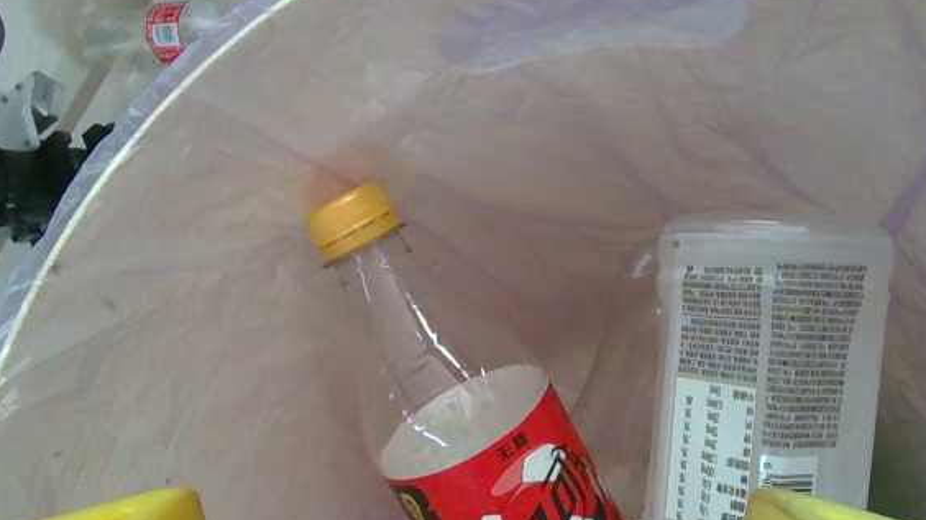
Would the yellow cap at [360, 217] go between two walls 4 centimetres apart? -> Yes
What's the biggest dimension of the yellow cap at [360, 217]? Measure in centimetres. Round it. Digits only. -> 3
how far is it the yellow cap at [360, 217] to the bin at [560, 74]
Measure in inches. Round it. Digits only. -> 3
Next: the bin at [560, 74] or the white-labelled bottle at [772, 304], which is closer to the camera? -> white-labelled bottle
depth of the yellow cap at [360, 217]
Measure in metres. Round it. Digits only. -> 0.22
